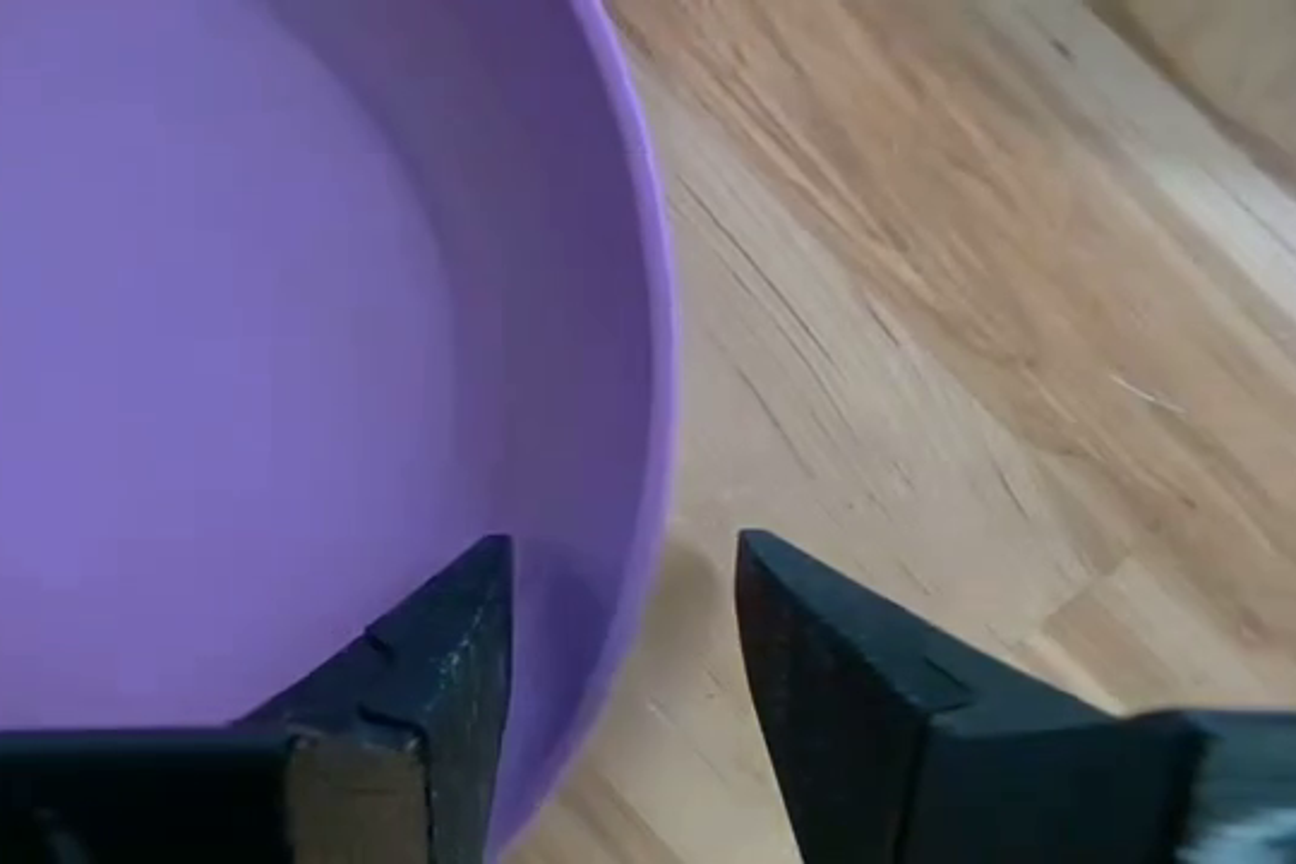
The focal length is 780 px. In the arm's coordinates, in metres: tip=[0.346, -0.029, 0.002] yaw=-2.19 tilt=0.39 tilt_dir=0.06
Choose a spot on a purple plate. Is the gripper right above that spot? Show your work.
Purple plate: at (222, 301)
Spot straight below the gripper: (631, 564)
Gap right in the picture: about -0.069 m
Gap up in the picture: about 0.039 m
Picture right, in the arm's axes = (cos(yaw), sin(yaw)) = (cos(-2.19), sin(-2.19)) = (-0.580, -0.814)
Picture up, in the arm's axes = (-sin(yaw), cos(yaw)) = (0.814, -0.580)
Move = gap right * picture right + gap up * picture up = -0.069 * (-0.580, -0.814) + 0.039 * (0.814, -0.580) = (0.072, 0.034) m
New position = tip + move = (0.346, -0.029) + (0.072, 0.034) = (0.418, 0.005) m
Distance to move = sqrt(0.072^2 + 0.034^2) = 0.080 m
Lined up (within 0.02 m)? 0.080 >= 0.02, so no
